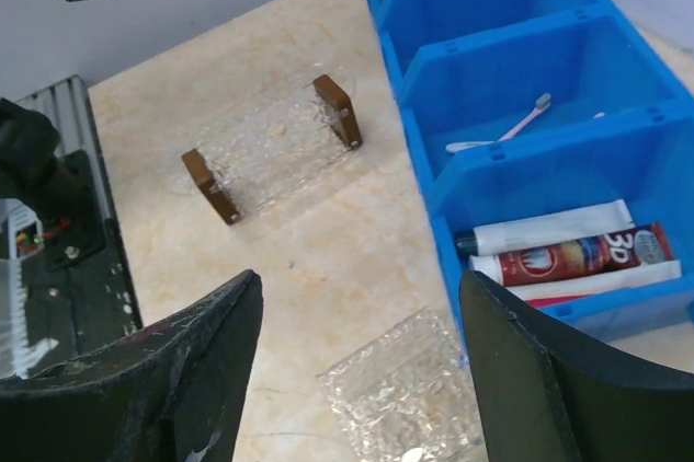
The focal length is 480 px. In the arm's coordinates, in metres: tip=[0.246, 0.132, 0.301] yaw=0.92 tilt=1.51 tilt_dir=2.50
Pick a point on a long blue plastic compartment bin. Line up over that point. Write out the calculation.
Long blue plastic compartment bin: pixel (503, 30)
Going straight down, the gripper lands at: (423, 453)
Offset right in the image: about 0.115 m
Offset up in the image: about 0.369 m
Image right, in the arm's axes = (cos(yaw), sin(yaw)) = (cos(0.92), sin(0.92)) = (0.606, 0.796)
Image up, in the arm's axes = (-sin(yaw), cos(yaw)) = (-0.796, 0.606)
Move = offset right * image right + offset up * image up = 0.115 * (0.606, 0.796) + 0.369 * (-0.796, 0.606) = (-0.224, 0.315) m
Goal = tip + move = (0.246, 0.132) + (-0.224, 0.315) = (0.022, 0.447) m
Distance to move = sqrt((-0.224)^2 + 0.315^2) = 0.387 m
Lined up already (within 0.02 m)? 0.387 >= 0.02, so no
